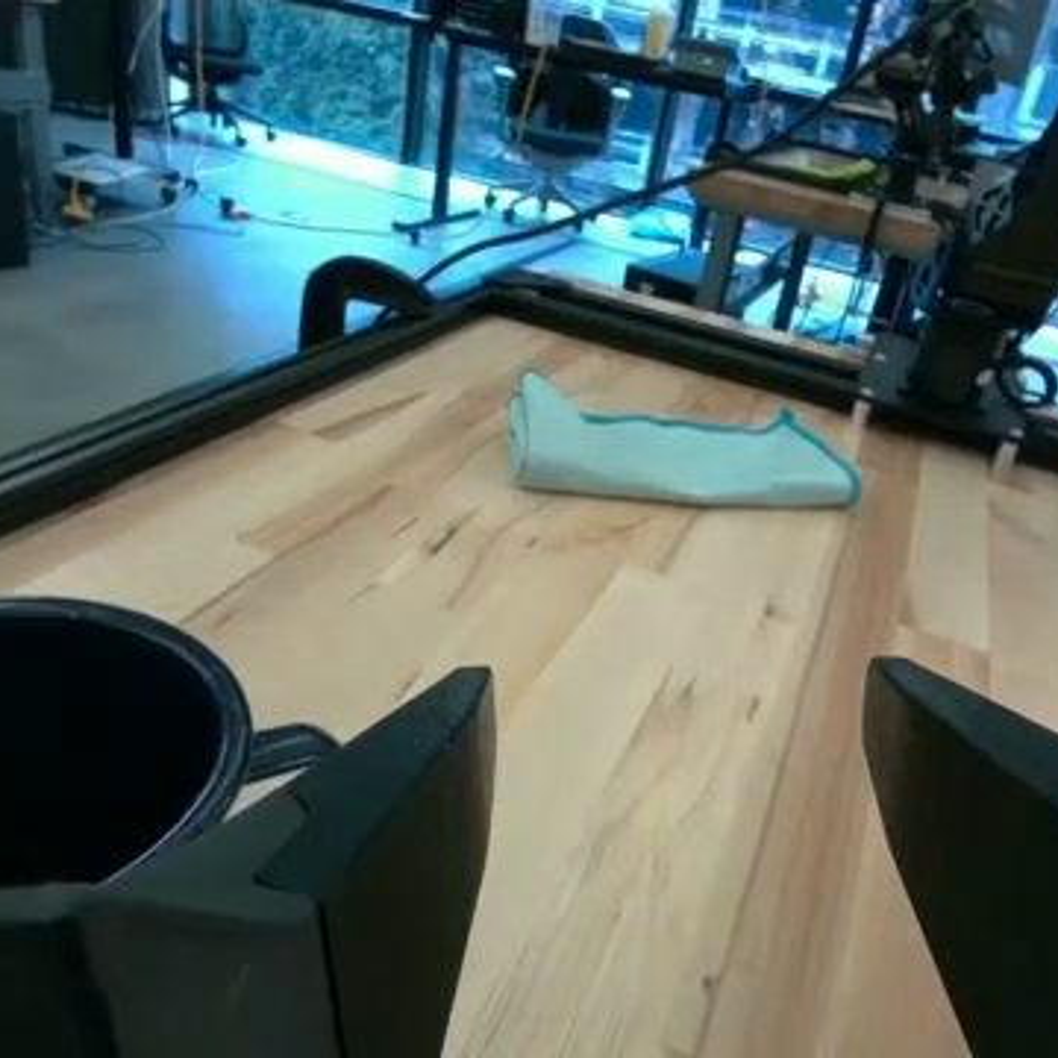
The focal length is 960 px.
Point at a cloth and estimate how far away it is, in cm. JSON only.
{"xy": [642, 456], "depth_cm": 54.7}
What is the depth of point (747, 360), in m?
0.76
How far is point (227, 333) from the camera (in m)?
2.84
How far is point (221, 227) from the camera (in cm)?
375.2
